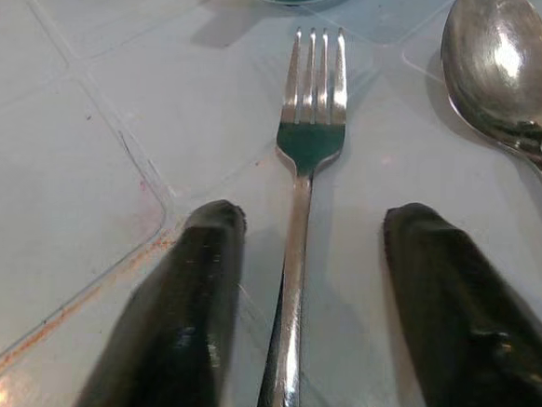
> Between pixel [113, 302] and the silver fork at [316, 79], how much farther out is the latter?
Around 0.033 meters.
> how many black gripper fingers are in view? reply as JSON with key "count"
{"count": 2}
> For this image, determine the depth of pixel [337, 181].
Around 0.119 meters.
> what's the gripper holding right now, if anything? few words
nothing, it's open
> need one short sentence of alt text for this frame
A metal fork lies on a white tiled surface, with part of a spoon to its right.
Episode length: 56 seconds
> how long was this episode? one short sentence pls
The episode was 56 seconds long.
